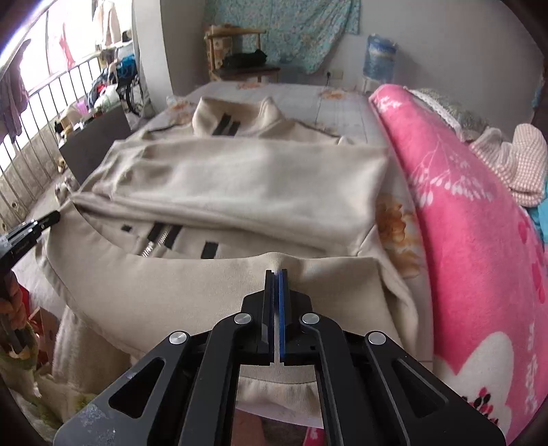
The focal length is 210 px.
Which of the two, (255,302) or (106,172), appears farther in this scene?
(106,172)

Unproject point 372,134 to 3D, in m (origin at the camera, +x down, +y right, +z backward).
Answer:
(-0.165, 0.170, -0.332)

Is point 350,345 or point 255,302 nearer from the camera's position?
point 350,345

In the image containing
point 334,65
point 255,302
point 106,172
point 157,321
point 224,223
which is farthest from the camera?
point 334,65

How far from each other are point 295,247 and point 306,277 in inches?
2.08

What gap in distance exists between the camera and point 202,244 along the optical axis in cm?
19.0

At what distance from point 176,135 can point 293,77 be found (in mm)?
1696

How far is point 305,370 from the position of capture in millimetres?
114

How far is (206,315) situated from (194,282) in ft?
0.092

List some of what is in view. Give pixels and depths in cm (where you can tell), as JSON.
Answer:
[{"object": "zip", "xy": [154, 244], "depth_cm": 18.8}, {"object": "plush pink blanket", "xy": [462, 223]}]

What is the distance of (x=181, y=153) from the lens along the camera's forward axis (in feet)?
0.899

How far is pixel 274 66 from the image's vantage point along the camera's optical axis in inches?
43.95

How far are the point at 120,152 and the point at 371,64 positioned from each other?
176.3 centimetres

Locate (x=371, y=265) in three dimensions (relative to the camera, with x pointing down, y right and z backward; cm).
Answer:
(3.1, 7.1, -14.9)

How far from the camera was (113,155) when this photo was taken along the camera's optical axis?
0.979 feet

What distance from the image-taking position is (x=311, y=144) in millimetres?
261

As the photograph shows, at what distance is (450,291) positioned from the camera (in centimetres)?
15.1

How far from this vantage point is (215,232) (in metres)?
0.198
